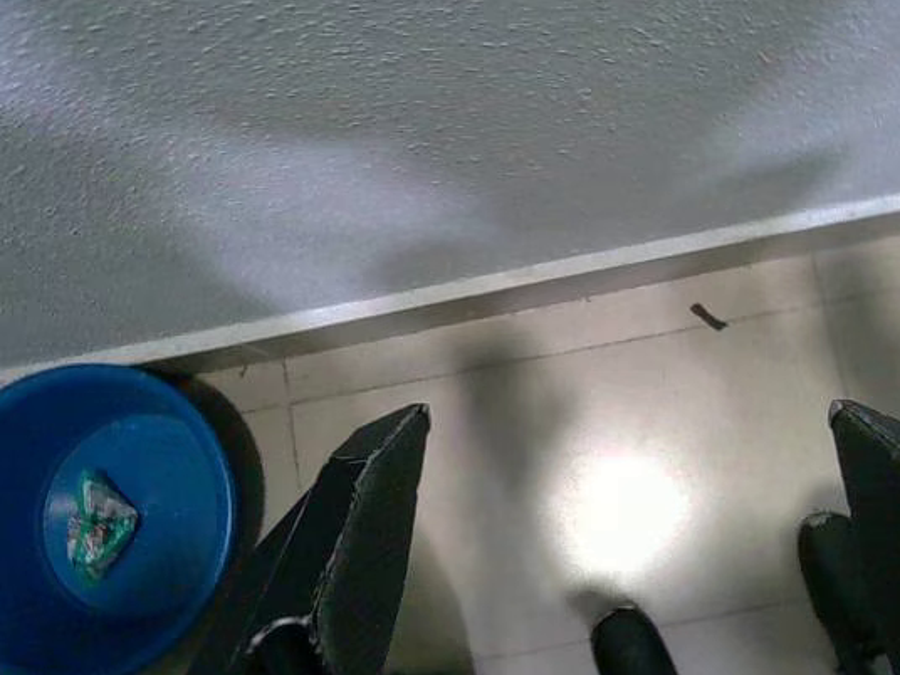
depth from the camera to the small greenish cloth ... 671 mm
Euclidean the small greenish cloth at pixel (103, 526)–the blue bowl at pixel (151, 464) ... 77 mm
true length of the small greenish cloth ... 95 mm
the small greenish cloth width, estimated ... 62 mm
